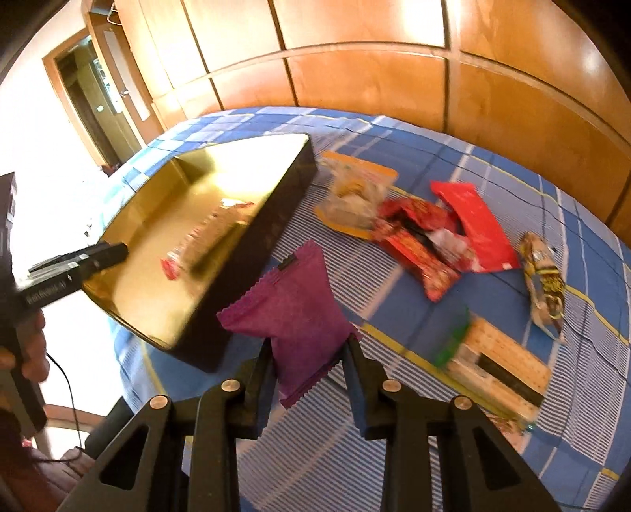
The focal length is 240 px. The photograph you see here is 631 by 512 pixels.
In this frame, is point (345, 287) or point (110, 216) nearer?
point (345, 287)

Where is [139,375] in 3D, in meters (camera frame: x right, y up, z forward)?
(-0.170, -0.099, 0.182)

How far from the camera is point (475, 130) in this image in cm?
29.7

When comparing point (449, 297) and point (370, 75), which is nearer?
point (449, 297)

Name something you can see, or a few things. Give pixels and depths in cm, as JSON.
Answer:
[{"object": "purple packet", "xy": [294, 311], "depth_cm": 10.2}]

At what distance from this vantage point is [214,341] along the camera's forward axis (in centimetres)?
16.4

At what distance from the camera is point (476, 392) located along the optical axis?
0.12 m

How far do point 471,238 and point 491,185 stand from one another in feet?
0.43

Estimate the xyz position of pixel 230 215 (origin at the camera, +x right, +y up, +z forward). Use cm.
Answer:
(-8.8, 6.6, 25.2)

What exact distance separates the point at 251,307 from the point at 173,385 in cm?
13.8

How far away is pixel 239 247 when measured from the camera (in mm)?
173

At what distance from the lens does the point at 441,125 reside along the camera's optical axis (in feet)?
1.12

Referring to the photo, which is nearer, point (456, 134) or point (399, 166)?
point (399, 166)

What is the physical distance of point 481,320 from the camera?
0.14 meters

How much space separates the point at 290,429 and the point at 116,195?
0.70 meters

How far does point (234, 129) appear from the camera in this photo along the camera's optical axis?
48.6 centimetres

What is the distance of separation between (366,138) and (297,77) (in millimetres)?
313

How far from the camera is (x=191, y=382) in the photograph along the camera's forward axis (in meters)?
0.17
